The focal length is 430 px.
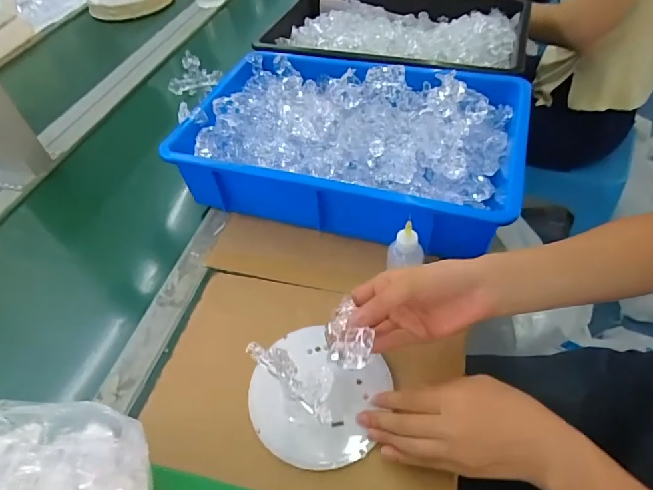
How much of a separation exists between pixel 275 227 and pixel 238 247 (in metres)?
0.05

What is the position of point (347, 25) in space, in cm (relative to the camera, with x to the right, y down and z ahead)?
(3.6, -38.2, 74.5)

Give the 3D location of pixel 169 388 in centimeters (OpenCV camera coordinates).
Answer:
(-15.6, 14.3, 42.5)

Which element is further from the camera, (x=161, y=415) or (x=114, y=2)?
(x=114, y=2)

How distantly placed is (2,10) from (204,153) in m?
0.88

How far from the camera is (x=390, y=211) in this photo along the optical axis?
0.45m

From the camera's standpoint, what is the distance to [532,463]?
308mm

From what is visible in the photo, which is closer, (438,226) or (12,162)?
(438,226)

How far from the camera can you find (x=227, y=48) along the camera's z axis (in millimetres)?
1243

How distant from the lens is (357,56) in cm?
62.9

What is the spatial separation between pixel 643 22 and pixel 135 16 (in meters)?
1.14

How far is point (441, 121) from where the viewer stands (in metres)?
0.51

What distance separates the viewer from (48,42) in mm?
1138

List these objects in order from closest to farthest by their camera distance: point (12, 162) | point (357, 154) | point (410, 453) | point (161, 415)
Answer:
point (410, 453)
point (161, 415)
point (357, 154)
point (12, 162)

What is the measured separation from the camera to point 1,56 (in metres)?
1.09

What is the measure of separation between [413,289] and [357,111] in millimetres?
319

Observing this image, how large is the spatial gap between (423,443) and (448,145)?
0.33 metres

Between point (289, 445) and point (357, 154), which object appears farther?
point (357, 154)

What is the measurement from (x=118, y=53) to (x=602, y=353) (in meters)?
1.35

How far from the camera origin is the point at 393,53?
63.7cm

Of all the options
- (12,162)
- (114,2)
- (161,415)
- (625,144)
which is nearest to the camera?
(161,415)

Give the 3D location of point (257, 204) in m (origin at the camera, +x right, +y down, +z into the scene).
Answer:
(-0.086, -0.050, 0.530)

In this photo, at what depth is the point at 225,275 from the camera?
0.49m
